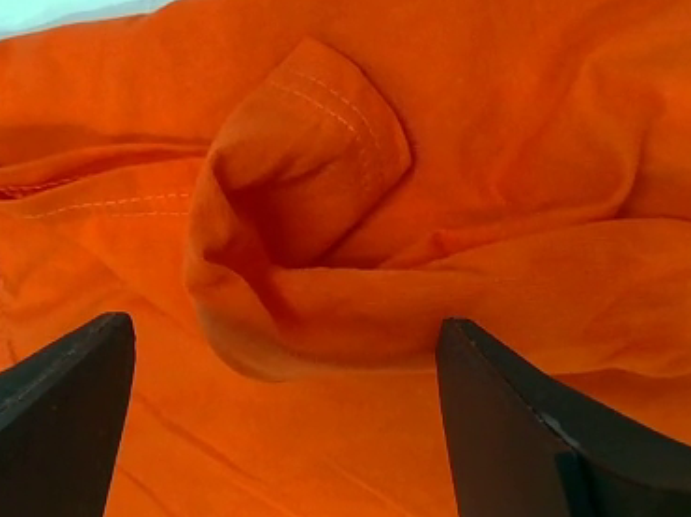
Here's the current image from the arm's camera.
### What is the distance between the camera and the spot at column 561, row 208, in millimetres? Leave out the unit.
195

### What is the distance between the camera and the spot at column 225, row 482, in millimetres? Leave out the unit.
256

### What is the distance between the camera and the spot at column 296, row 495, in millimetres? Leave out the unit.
253

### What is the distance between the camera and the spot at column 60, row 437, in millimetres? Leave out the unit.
107

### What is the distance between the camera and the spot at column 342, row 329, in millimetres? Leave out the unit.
182

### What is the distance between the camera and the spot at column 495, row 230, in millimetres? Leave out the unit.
202

